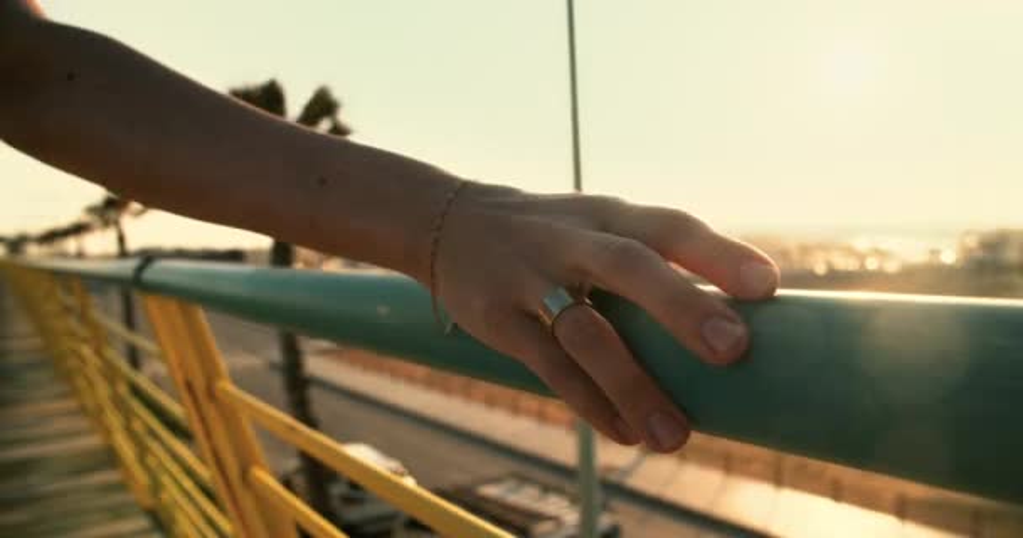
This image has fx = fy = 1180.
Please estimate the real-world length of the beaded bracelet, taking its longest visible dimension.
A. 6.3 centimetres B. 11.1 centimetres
A. 6.3 centimetres
